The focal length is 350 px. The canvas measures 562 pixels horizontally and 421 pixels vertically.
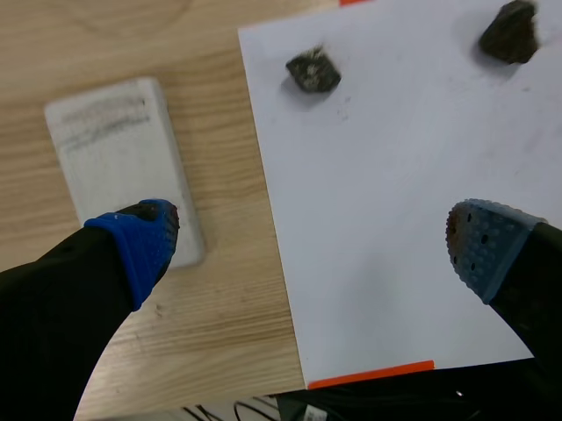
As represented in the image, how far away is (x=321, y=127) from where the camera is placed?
0.184 metres

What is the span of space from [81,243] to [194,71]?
13.5 cm

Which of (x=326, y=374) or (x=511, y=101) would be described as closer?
(x=511, y=101)

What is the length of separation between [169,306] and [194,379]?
0.049m

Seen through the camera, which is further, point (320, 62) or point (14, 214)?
point (14, 214)

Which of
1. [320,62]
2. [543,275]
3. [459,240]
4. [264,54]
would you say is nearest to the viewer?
[543,275]

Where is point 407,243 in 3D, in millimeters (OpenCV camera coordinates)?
(69, 15, 191)

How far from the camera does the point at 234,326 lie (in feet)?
0.669

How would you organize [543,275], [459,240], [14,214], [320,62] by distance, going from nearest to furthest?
[543,275]
[459,240]
[320,62]
[14,214]

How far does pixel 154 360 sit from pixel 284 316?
86mm

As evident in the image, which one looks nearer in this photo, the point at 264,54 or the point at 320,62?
the point at 320,62

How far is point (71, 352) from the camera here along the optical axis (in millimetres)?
70

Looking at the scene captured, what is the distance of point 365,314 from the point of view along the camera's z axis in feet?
0.651

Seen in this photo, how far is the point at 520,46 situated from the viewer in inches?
6.28

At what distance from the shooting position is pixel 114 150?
7.05 inches

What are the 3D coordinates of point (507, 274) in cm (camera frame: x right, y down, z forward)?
(5.4, 1.4, 8.2)

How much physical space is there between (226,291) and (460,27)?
0.617 feet

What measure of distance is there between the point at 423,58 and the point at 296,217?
0.106m

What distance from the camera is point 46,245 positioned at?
20.2 centimetres

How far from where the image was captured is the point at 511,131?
0.180 meters

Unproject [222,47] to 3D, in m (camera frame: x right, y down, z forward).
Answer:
(-0.032, -0.089, 0.181)

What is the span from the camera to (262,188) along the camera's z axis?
191 mm

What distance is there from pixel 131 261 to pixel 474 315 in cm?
18.8
